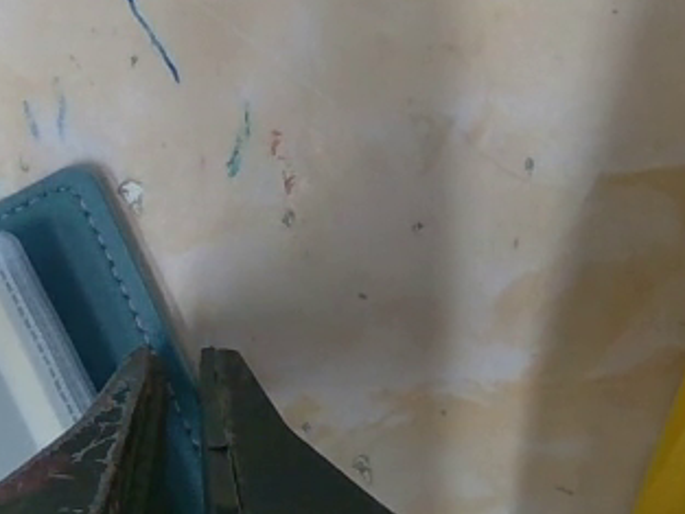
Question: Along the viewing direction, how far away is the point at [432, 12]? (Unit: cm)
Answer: 13.7 centimeters

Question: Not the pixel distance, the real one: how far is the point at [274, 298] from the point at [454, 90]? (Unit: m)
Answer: 0.041 meters

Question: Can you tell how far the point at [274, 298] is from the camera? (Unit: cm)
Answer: 14.8 centimeters

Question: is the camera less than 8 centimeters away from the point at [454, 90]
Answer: Nope

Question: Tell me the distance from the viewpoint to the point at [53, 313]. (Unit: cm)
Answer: 15.2 centimeters

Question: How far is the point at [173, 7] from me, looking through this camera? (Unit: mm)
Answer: 142 millimeters

